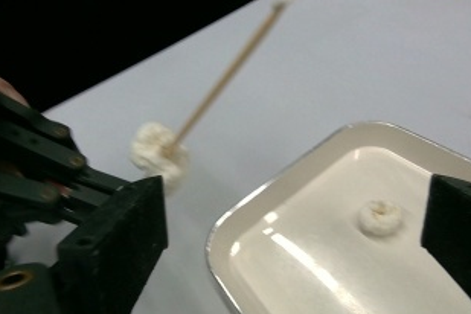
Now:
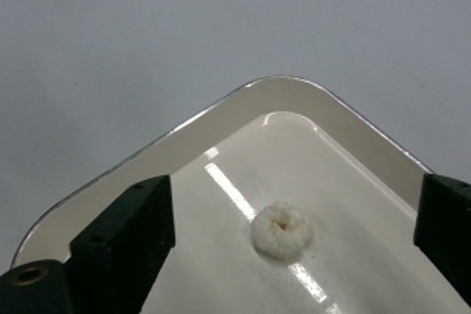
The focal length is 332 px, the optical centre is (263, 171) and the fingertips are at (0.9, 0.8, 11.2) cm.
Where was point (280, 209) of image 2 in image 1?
[378, 202]
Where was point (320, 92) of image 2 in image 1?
[392, 128]
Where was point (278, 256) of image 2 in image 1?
[379, 234]
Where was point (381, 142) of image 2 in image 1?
[445, 154]
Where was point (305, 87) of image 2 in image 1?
[380, 127]
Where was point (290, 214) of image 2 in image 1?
[385, 204]
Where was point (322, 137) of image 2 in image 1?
[399, 161]
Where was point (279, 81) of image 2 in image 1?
[361, 125]
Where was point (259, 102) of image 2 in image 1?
[349, 142]
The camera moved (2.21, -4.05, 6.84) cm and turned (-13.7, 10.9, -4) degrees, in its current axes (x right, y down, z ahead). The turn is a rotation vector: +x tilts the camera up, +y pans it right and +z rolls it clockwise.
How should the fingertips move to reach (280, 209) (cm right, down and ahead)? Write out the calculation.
In image 1: (378, 202)
Lens distortion: small
Corrected for the turn = (378, 202) rotated by (13.7, -10.9, 4) degrees = (311, 128)
Disparity in y = 128 - 209 = -81 px
Pixels from centre = 128 - 171 = -43 px
Depth = (focal length * move down - pixels from centre * move ahead) / disparity = (332 * (-4.05) - (-43) * 6.84) / (-81) = (-1344.6 - (-294.12)) / (-81) = -1050.48 / (-81) = 13.0 cm
Right of the camera = (x - centre x) * depth / focal length = (280 - 263) * 13.0 / 332 = 0.7 cm
Down from the camera = (y - centre y) * depth / focal length = (209 - 171) * 13.0 / 332 = 1.5 cm
From the fingertips = (right, down, depth) - fingertips = (0.7, 1.5, 13.0) - (0.9, 0.8, 11.2) = (-0.2, 0.7, 1.8) cm
Would the fingertips close on that exact spot? maybe
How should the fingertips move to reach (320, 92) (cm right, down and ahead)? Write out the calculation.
In image 1: (392, 128)
Lens distortion: small
Corrected for the turn = (392, 128) rotated by (13.7, -10.9, 4) degrees = (334, 55)
Disparity in y = 55 - 92 = -37 px
Pixels from centre = 55 - 171 = -116 px
Depth = (focal length * move down - pixels from centre * move ahead) / disparity = (332 * (-4.05) - (-116) * 6.84) / (-37) = (-1344.6 - (-793.44)) / (-37) = -551.16 / (-37) = 14.9 cm
Right of the camera = (x - centre x) * depth / focal length = (320 - 263) * 14.9 / 332 = 2.6 cm
Down from the camera = (y - centre y) * depth / focal length = (92 - 171) * 14.9 / 332 = -3.5 cm
From the fingertips = (right, down, depth) - fingertips = (2.6, -3.5, 14.9) - (0.9, 0.8, 11.2) = (1.7, -4.3, 3.7) cm
Would the fingertips close on that exact spot? no
